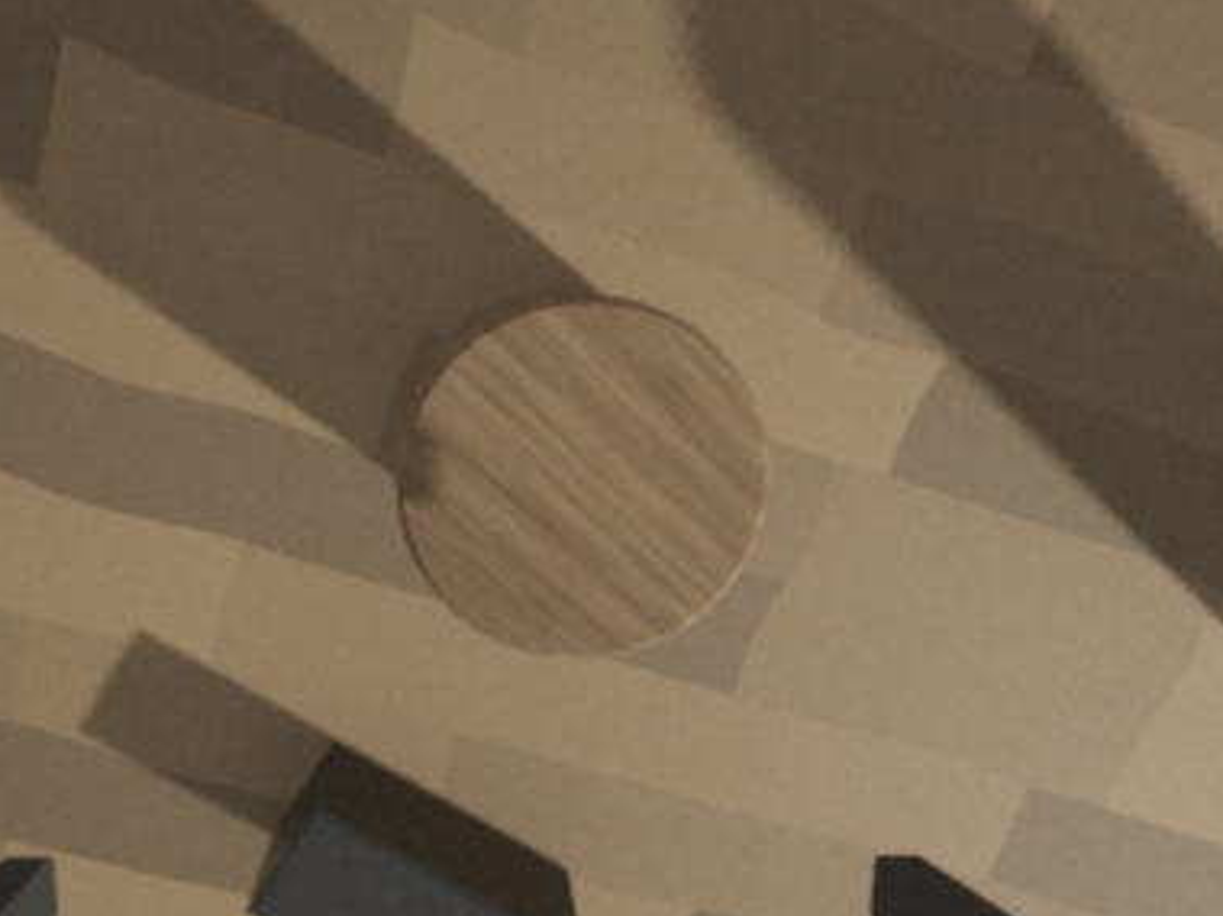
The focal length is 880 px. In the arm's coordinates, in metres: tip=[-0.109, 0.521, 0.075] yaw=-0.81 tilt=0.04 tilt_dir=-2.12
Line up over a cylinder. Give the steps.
Cylinder: pixel (579, 472)
Where the gripper would land: (463, 603)
Error right in the picture ≈ 0.018 m
Error up in the picture ≈ 0.048 m
Picture right, in the arm's axes = (cos(yaw), sin(yaw)) = (cos(-0.81), sin(-0.81)) = (0.689, -0.724)
Picture up, in the arm's axes = (-sin(yaw), cos(yaw)) = (0.724, 0.689)
Move = error right × picture right + error up × picture up = 0.018 × (0.689, -0.724) + 0.048 × (0.724, 0.689) = (0.047, 0.020) m
New position = tip + move = (-0.109, 0.521) + (0.047, 0.020) = (-0.062, 0.541) m
Length of the move = √(0.047² + 0.020²) = 0.051 m
Lined up before moving (within 0.02 m)? 0.051 ≥ 0.02, so no
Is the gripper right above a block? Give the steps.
Block: pixel (417, 898)
Where the gripper would land: (463, 603)
Error right in the picture ≈ -0.011 m
Error up in the picture ≈ -0.059 m
Picture right, in the arm's axes = (cos(yaw), sin(yaw)) = (cos(-0.81), sin(-0.81)) = (0.689, -0.724)
Picture up, in the arm's axes = (-sin(yaw), cos(yaw)) = (0.724, 0.689)
Move = error right × picture right + error up × picture up = -0.011 × (0.689, -0.724) + (-0.059) × (0.724, 0.689) = (-0.050, -0.033) m
New position = tip + move = (-0.109, 0.521) + (-0.050, -0.033) = (-0.159, 0.488) m
Length of the move = √((-0.050)² + (-0.033)²) = 0.060 m
Lined up (within 0.02 m)? 0.060 ≥ 0.02, so no
